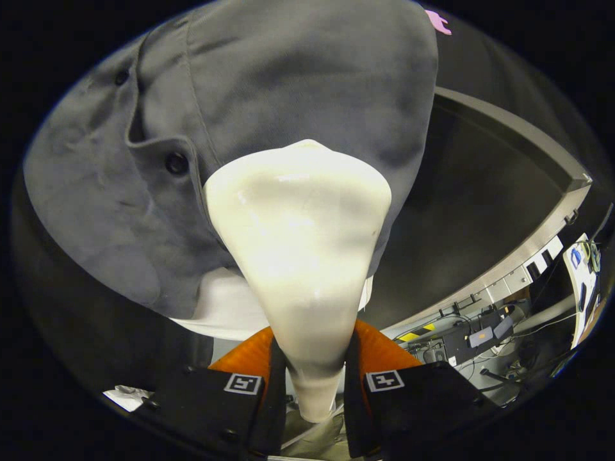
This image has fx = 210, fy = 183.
> Could you tell me how far apart the spot at pixel (x=170, y=114) and the spot at pixel (x=372, y=351) really are? Answer in a sentence.
That's roughly 20.5 cm.
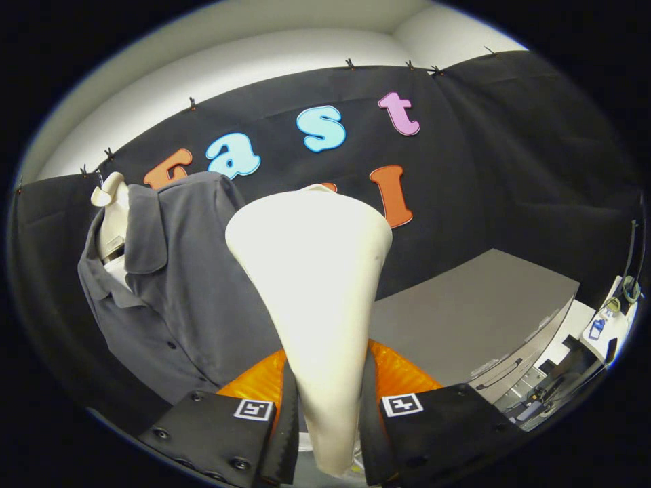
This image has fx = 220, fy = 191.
> Could you tell me how far apart the cream steamer located at (x=311, y=285) and the spot at pixel (x=321, y=150) really are? Answer in a sentence.
That's roughly 87.8 cm.
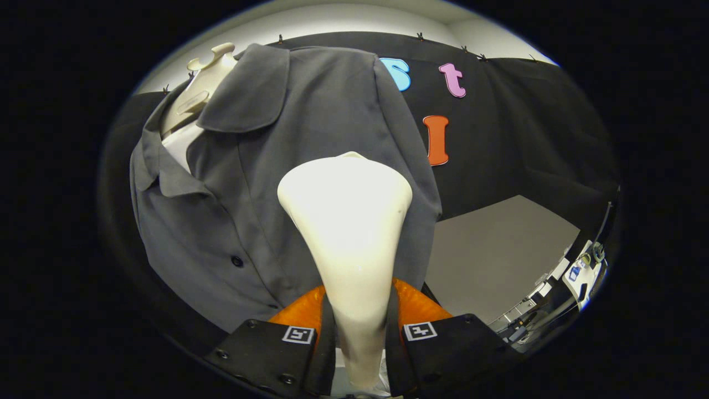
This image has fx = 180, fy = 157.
> Could you tell me how far apart the spot at pixel (x=342, y=307) and the grey shirt located at (x=266, y=166) really are? Answer in a sentence.
That's roughly 14.3 cm.
